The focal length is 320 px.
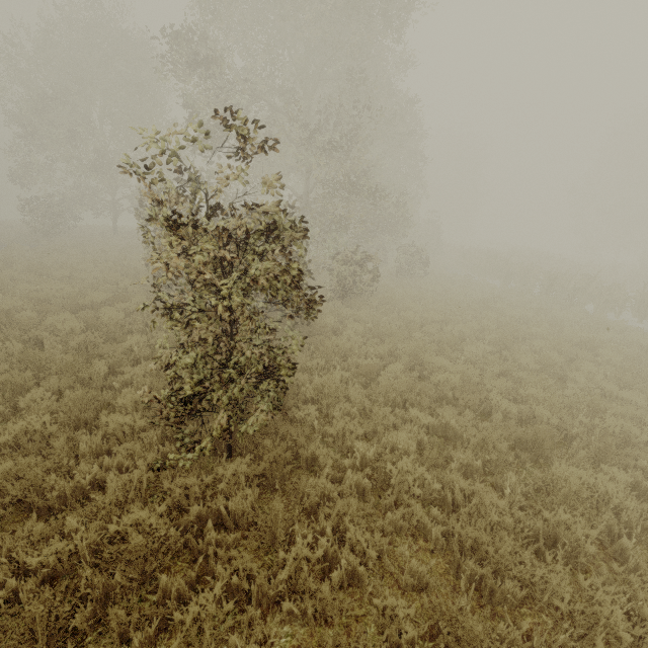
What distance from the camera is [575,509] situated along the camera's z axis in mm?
4152

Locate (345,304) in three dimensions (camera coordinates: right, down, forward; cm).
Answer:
(87, -79, 1290)

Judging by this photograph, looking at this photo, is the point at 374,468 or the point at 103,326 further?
the point at 103,326

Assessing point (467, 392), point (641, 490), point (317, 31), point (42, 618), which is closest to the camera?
point (42, 618)

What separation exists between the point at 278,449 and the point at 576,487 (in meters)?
3.88

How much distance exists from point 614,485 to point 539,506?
120 centimetres

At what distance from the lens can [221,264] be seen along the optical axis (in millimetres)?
3580

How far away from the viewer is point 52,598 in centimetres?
290

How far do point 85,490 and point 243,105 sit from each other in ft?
53.5

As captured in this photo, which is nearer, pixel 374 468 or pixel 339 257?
pixel 374 468

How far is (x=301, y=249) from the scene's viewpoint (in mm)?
3664

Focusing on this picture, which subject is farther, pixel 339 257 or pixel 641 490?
pixel 339 257

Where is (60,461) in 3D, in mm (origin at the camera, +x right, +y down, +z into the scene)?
(-3571, 1858, 4387)

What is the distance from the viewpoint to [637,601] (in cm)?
317

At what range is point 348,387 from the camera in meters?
6.68

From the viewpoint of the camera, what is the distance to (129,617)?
2.80m

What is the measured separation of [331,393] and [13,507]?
15.2 ft

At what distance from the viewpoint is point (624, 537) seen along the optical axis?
157 inches

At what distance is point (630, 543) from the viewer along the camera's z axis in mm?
3855

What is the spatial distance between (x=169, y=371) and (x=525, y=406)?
6663 mm

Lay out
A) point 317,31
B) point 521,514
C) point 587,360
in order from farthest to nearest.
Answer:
point 317,31
point 587,360
point 521,514

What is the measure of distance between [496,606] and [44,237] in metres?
29.6
